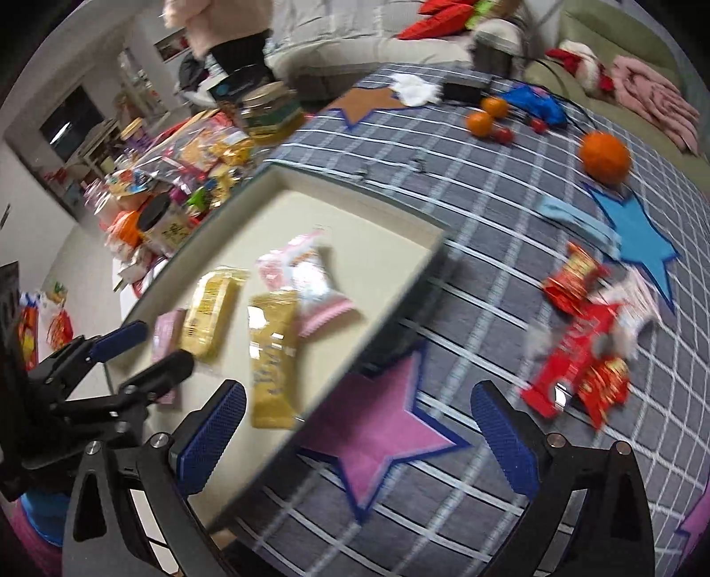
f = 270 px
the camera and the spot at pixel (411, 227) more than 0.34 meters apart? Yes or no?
No.
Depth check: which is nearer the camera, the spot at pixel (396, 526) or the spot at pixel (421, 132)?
spot at pixel (396, 526)
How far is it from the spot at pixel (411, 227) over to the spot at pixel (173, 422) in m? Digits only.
0.257
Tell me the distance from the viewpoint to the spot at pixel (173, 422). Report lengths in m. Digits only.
0.180
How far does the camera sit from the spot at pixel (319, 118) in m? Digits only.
0.341
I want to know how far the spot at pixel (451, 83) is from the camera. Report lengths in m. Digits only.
0.289
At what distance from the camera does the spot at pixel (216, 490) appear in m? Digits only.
0.151
